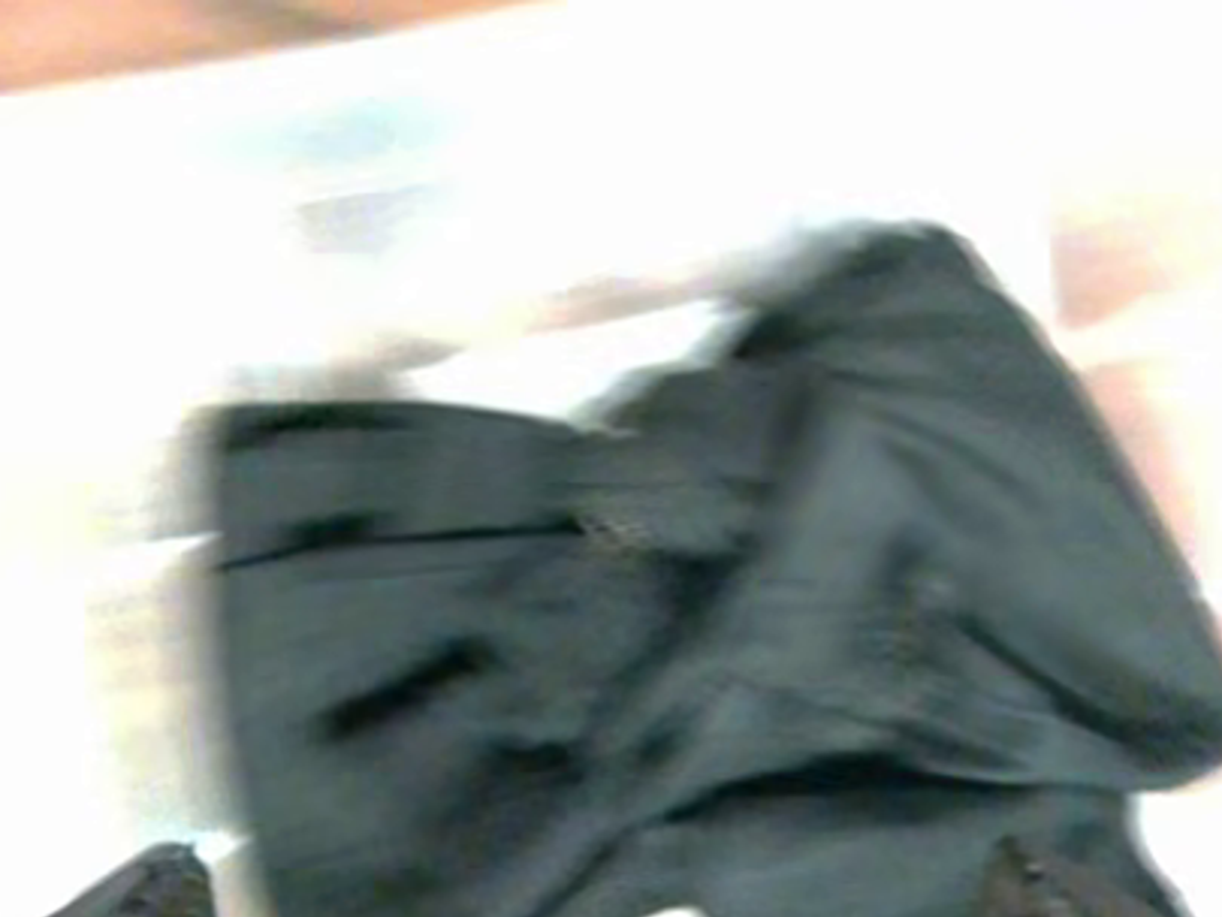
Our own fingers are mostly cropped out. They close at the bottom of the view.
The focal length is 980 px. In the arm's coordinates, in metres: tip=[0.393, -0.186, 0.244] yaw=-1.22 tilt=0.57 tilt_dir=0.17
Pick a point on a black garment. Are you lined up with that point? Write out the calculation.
Black garment: at (758, 647)
Spot straight below the gripper: (489, 724)
Gap right in the image ≈ 0.077 m
Gap up in the image ≈ 0.025 m
Image right, in the arm's axes = (cos(yaw), sin(yaw)) = (cos(-1.22), sin(-1.22)) = (0.344, -0.939)
Image up, in the arm's axes = (-sin(yaw), cos(yaw)) = (0.939, 0.344)
Move = gap right × image right + gap up × image up = 0.077 × (0.344, -0.939) + 0.025 × (0.939, 0.344) = (0.050, -0.064) m
Goal = tip + move = (0.393, -0.186) + (0.050, -0.064) = (0.443, -0.250) m
Distance to move = √(0.050² + (-0.064)²) = 0.081 m
Lined up (within 0.02 m)? 0.081 ≥ 0.02, so no
